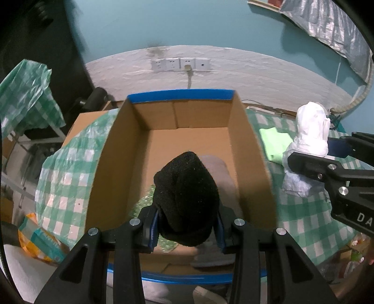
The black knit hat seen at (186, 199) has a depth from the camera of 3.2 in.
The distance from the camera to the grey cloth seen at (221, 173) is 9.7 in.
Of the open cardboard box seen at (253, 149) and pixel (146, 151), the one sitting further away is pixel (146, 151).
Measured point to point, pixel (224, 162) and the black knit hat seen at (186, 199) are 8.6 in apart.
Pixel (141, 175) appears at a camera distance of 11.3 in.
